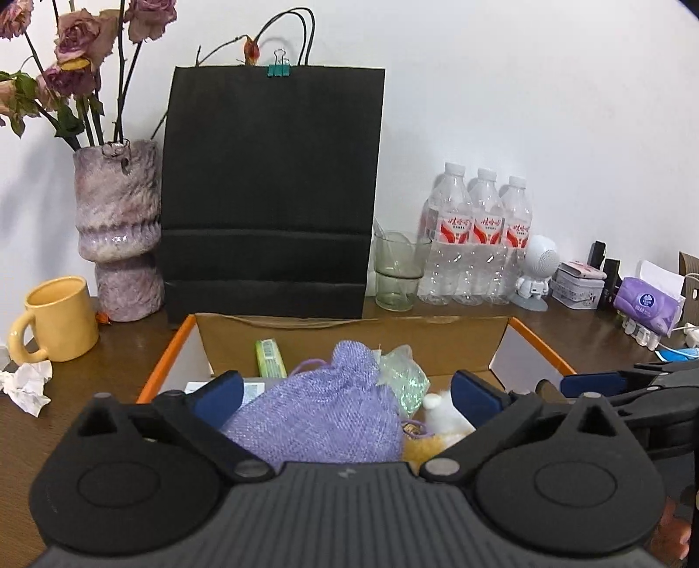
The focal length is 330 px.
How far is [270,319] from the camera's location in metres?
0.291

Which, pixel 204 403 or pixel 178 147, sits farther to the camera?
pixel 178 147

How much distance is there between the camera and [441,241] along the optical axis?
1.556ft

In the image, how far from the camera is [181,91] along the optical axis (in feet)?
0.936

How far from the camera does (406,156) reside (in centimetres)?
47.0

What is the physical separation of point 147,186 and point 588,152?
0.798 metres

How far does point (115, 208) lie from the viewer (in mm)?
309

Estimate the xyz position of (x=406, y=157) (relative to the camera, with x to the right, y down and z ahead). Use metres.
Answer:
(0.090, -0.210, 0.471)

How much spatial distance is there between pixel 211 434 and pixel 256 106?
0.350m

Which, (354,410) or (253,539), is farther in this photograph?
(354,410)

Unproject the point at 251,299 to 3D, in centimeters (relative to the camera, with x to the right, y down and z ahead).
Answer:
(-11.9, 0.9, 39.0)

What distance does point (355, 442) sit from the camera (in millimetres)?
157

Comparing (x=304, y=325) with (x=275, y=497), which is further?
(x=304, y=325)

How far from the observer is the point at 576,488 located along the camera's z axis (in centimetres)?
4.3

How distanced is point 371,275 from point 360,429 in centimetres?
36.2

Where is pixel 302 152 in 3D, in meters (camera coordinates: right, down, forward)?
(-0.051, -0.156, 0.339)

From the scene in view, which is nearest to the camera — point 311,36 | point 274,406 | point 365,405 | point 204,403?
point 204,403

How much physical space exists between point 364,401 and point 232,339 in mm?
158

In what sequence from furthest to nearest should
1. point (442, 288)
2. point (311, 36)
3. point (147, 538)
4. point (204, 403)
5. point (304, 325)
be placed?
point (442, 288)
point (311, 36)
point (304, 325)
point (204, 403)
point (147, 538)

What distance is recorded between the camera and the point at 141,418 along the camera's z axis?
3.03 inches

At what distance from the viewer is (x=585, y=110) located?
0.466 m

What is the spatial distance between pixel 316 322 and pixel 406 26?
46.6 centimetres

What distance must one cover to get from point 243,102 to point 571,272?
2.118 feet
